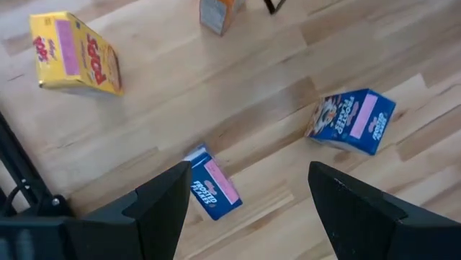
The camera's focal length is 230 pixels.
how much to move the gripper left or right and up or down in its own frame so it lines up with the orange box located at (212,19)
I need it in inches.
left 1.6 in, up 3.7 in

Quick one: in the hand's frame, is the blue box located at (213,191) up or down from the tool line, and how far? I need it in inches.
down 3.7 in

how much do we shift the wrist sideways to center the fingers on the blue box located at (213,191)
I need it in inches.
left 1.2 in

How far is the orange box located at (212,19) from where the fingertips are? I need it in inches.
around 11.3 in

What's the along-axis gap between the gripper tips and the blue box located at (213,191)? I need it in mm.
around 123 mm

